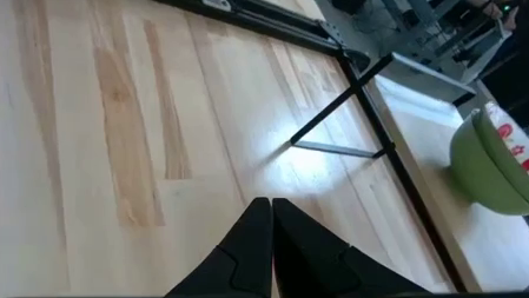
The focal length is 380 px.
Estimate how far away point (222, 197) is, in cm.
41.0
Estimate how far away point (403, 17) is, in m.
3.367
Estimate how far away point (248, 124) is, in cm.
50.0
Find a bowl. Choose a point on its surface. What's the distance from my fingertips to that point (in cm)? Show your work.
Where the fingertips would meet: pixel (280, 220), depth ≈ 10.9 cm
Bowl: pixel (484, 184), depth ≈ 35.4 cm
Ahead = object depth − fingertip depth = 35.4 − 10.9 = 24.5 cm
Right of the fingertips ≈ 21.5 cm
Down from the fingertips ≈ 0.8 cm
Straight-line distance = √(ahead² + right² + down²) = √(24.5² + 21.5² + 0.8²) = 32.6 cm
